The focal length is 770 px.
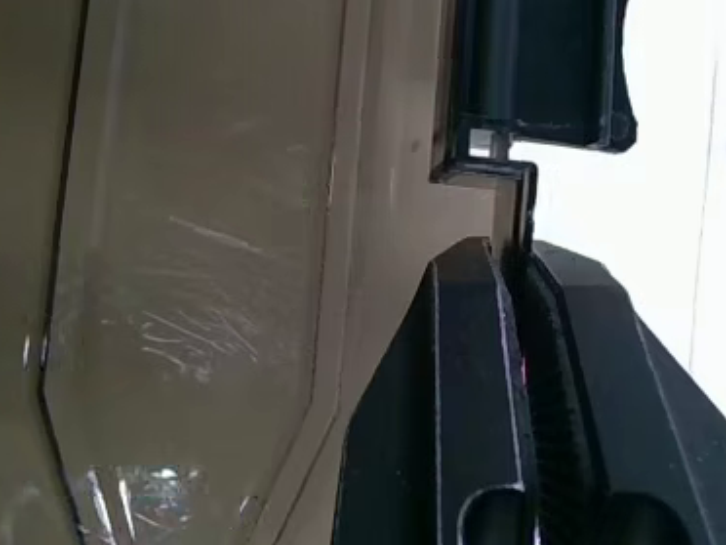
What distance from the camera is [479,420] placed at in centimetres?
6.6

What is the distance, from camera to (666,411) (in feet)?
0.217

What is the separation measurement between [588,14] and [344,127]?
0.042 metres

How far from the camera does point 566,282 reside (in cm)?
7.9

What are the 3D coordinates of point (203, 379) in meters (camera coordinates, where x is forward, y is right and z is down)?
(0.113, -0.023, 0.015)

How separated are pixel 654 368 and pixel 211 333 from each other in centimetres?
6.6

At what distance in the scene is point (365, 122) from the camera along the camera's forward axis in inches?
4.80

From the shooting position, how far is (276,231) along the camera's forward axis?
0.385ft

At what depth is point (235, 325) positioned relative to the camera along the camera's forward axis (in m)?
0.115

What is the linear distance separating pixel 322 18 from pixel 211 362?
2.20 inches

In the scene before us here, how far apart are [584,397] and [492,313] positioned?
1.4 cm

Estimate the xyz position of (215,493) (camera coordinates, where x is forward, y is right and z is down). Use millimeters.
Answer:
(113, -21, 31)

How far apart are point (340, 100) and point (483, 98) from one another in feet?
0.117

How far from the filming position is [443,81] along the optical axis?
0.094m

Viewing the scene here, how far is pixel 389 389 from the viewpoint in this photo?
0.230 ft

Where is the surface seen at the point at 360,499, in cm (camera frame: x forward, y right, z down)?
(6.3, 0.0, 1.8)

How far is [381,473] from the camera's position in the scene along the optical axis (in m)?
0.064
